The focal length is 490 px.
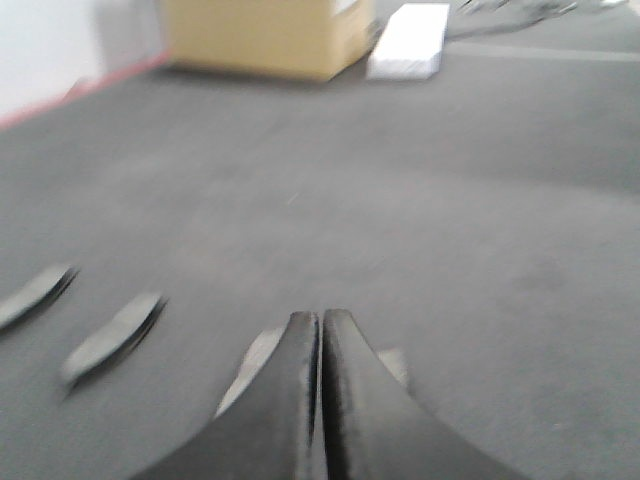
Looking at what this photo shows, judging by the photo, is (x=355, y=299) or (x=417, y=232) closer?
(x=355, y=299)

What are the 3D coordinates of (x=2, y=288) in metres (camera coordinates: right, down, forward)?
(-0.340, 0.068, 0.534)

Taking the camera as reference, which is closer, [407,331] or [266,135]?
[407,331]

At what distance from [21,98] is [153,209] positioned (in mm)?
607

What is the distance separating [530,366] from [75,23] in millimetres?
1174

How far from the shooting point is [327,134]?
2.815 ft

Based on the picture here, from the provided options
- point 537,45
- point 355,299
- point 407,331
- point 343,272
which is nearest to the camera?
point 407,331

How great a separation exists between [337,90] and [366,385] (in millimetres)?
1022

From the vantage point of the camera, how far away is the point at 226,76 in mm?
1185

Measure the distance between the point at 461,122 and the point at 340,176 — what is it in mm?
291

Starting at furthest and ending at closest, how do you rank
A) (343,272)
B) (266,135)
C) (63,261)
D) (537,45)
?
(537,45)
(266,135)
(63,261)
(343,272)

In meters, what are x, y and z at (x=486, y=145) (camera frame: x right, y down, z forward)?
(0.264, -0.127, 0.795)

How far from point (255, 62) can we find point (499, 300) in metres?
0.907

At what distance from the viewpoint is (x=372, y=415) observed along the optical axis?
0.079m

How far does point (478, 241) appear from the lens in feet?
1.869

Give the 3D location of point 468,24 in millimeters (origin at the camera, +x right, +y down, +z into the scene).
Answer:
(456, -619, 1542)

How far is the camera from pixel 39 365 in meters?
0.440

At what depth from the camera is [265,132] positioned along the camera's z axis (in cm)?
87.8

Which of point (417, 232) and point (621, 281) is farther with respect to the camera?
point (417, 232)

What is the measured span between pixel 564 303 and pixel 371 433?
462 mm

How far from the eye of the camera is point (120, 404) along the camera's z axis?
1.315 feet

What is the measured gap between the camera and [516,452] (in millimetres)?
351

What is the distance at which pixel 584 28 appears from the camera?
142.2 cm
